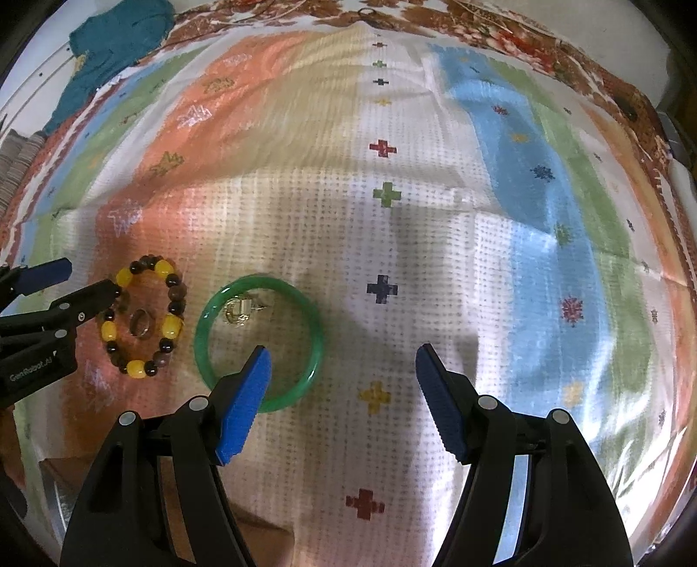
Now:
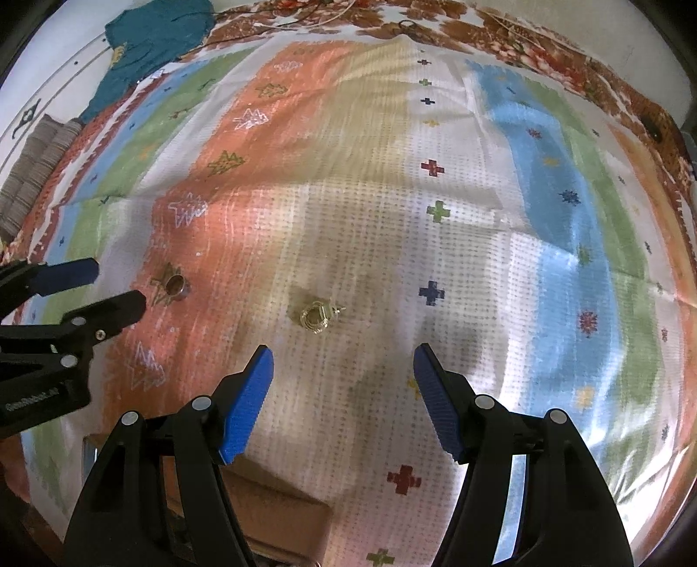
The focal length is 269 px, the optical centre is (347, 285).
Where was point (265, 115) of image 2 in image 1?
[209, 110]
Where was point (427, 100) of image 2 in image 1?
[380, 81]
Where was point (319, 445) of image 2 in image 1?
[268, 467]
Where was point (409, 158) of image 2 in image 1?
[356, 140]
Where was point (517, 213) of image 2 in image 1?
[483, 192]
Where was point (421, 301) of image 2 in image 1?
[369, 299]
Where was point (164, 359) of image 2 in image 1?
[110, 377]
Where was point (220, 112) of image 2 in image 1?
[166, 112]
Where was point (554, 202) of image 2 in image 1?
[525, 179]
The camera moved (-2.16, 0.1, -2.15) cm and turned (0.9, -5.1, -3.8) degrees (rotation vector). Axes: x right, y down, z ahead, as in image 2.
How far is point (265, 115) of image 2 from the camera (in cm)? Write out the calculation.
Same point in image 1: (209, 110)
Lens distortion: too large to triangulate
Estimated depth ≈ 24.0 cm
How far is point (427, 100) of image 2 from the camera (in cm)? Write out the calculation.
Same point in image 1: (380, 81)
Lens distortion: too large to triangulate
Estimated depth ≈ 23.7 cm
